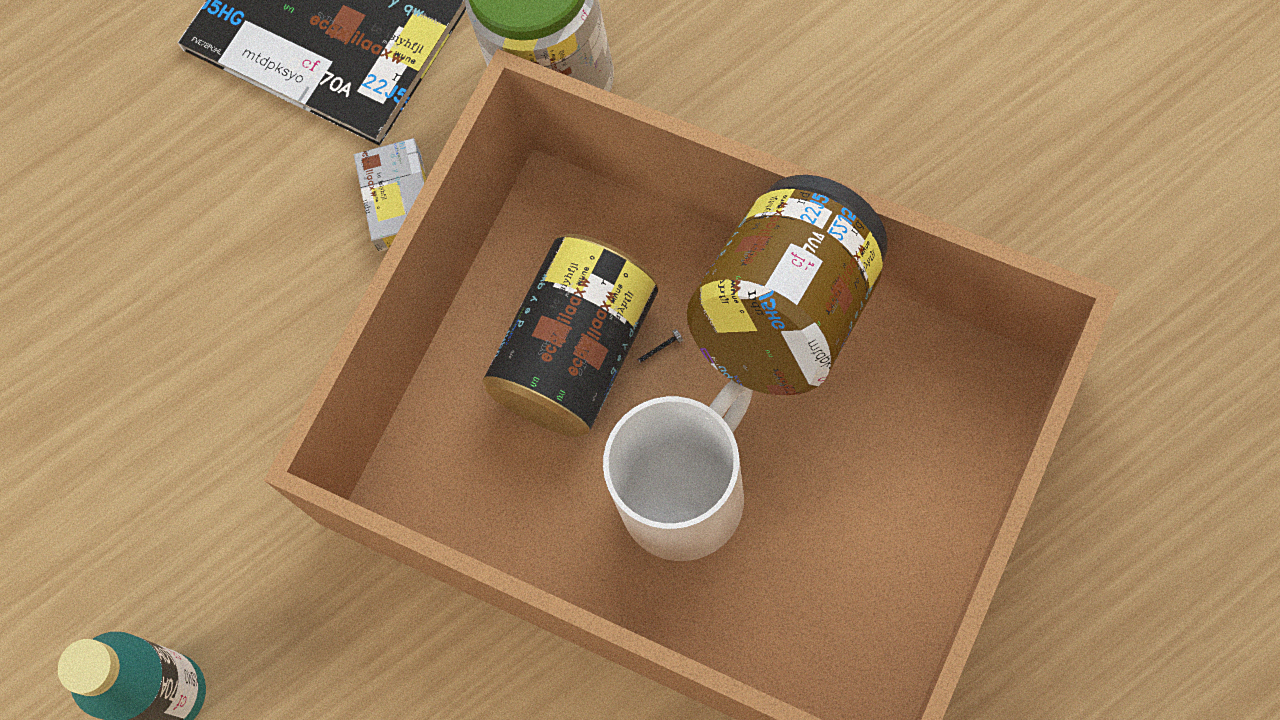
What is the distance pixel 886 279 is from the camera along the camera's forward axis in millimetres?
1054

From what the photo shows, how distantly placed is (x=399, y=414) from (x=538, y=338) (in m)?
0.128

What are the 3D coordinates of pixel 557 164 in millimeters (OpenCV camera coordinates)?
(-56, -133, 1120)

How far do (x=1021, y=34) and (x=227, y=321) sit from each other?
572 millimetres

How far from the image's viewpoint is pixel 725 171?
1009mm

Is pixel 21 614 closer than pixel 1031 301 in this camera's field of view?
No

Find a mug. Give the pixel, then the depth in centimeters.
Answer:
[679, 473], 104.2 centimeters

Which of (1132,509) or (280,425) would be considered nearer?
(1132,509)

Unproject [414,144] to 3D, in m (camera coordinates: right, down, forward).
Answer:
(-0.152, -0.146, 1.114)

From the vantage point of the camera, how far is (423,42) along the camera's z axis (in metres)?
1.148

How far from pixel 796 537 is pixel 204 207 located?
0.466 metres

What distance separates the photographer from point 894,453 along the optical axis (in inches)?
40.86

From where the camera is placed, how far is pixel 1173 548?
1.007m

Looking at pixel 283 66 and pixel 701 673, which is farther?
pixel 283 66

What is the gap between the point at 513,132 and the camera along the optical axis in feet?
3.532

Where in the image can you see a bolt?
(662,345)

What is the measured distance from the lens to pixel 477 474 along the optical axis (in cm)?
105.8

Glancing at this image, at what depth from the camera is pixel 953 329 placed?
1.060 metres

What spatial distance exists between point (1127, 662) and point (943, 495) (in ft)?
0.481
